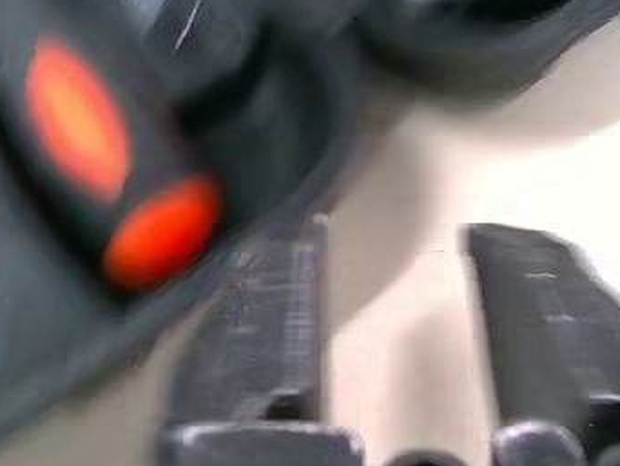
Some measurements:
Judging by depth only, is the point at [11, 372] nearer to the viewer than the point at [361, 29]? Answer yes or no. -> yes
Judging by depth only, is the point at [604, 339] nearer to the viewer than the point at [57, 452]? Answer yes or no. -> yes
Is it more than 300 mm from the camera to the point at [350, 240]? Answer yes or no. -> no
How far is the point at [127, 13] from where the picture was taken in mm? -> 146 mm
